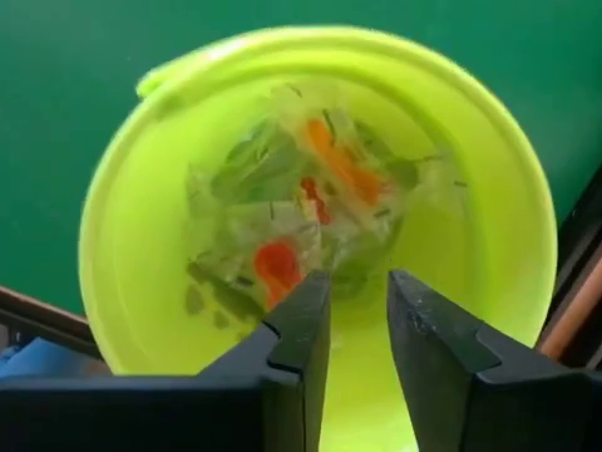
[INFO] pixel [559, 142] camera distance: 0.227 m
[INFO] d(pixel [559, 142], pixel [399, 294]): 0.199 m
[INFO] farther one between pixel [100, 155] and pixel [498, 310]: pixel [100, 155]
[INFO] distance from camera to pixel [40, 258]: 0.242 m
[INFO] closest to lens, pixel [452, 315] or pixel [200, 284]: pixel [452, 315]
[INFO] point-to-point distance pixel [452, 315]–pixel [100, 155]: 0.211 m
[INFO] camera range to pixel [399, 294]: 0.091 m
